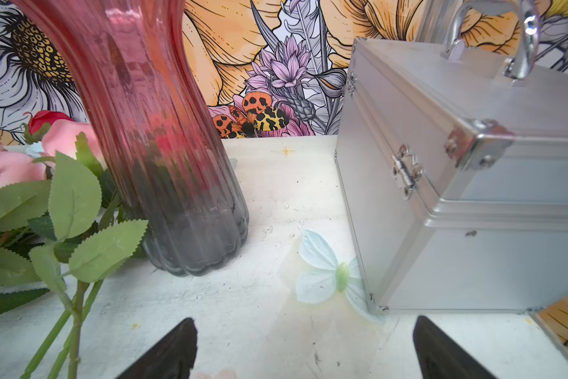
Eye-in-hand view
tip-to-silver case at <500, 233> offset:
Right 4 inches / up 1 inch / forward 2 inches
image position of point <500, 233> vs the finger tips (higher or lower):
Higher
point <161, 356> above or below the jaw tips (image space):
Below
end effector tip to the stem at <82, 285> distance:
8 inches
